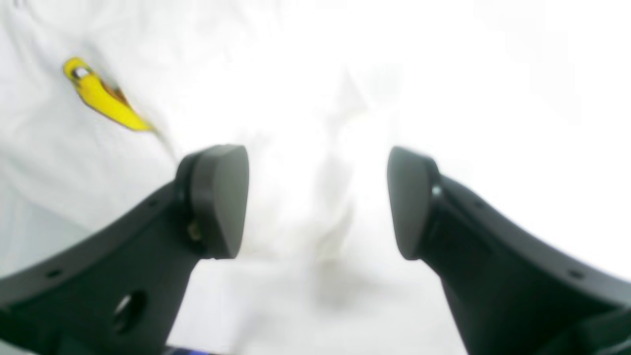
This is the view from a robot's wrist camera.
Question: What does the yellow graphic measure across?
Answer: Approximately 2.2 centimetres.

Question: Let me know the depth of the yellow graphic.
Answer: Close to 19.3 centimetres.

